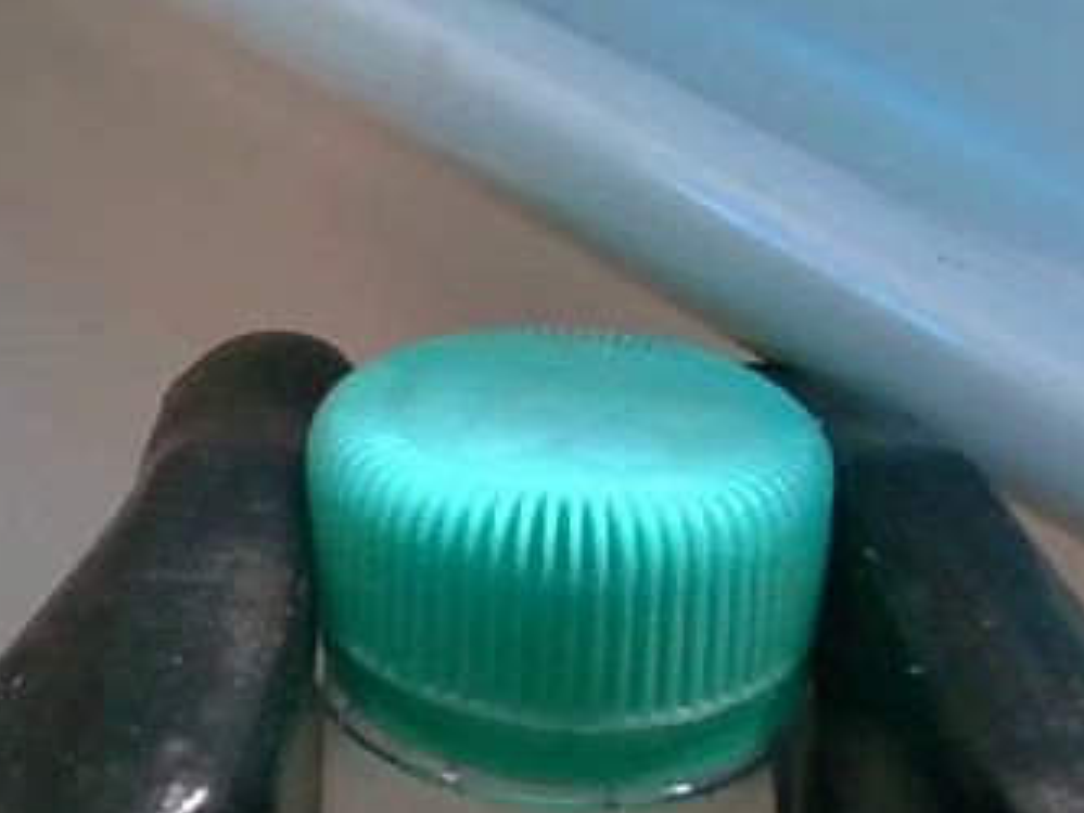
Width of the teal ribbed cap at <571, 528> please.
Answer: About 0.027 m across.
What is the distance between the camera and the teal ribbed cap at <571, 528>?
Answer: The camera is 0.064 m from the teal ribbed cap at <571, 528>.
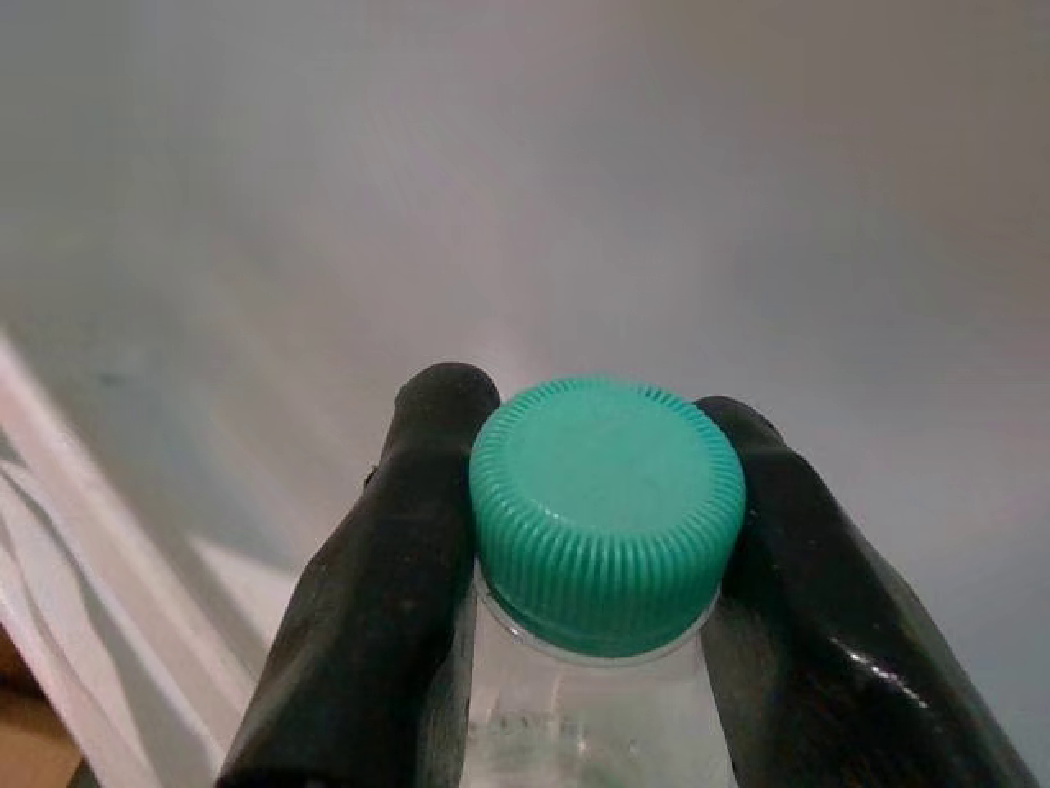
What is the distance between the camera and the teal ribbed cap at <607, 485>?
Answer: The camera is 0.068 m from the teal ribbed cap at <607, 485>.
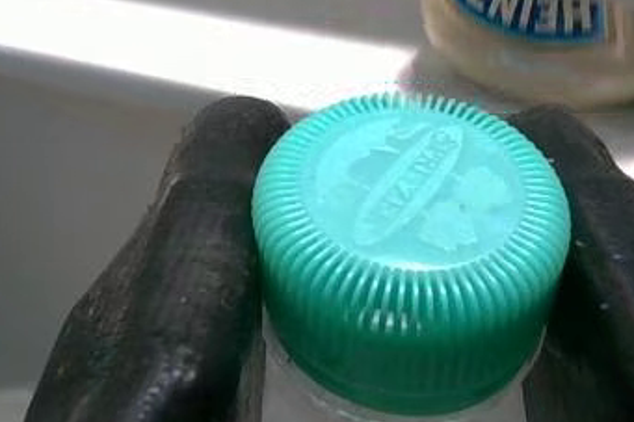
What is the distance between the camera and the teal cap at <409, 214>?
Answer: The camera is 0.069 m from the teal cap at <409, 214>.
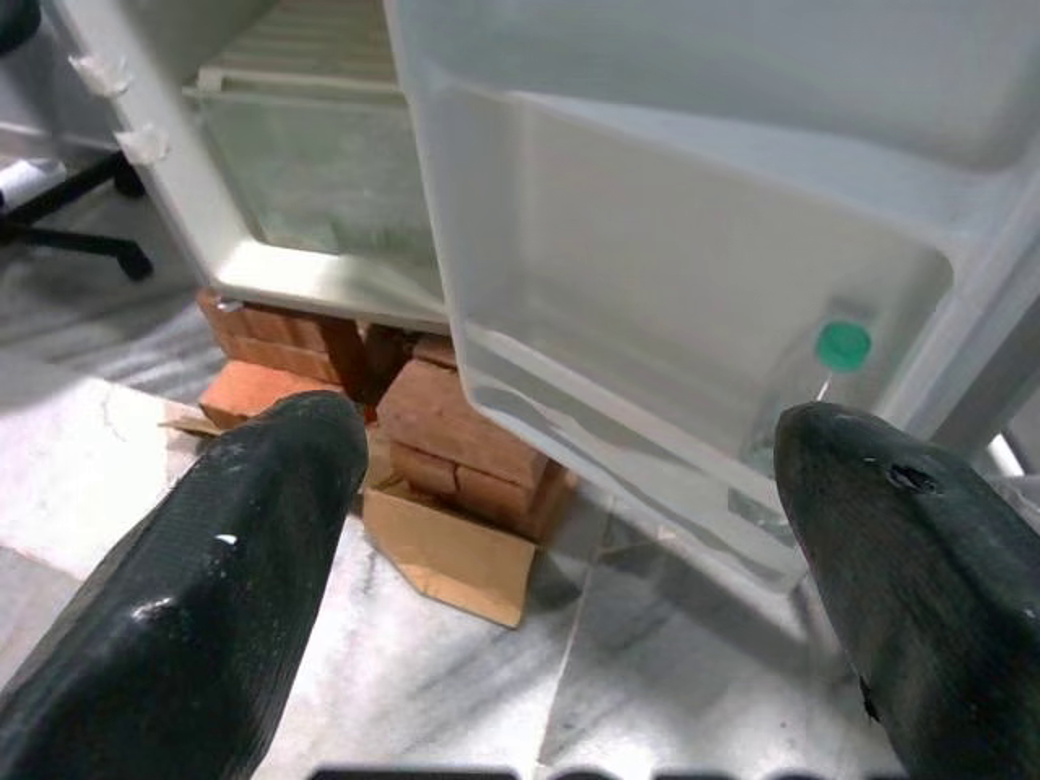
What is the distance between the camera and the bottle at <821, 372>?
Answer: The camera is 0.428 m from the bottle at <821, 372>.
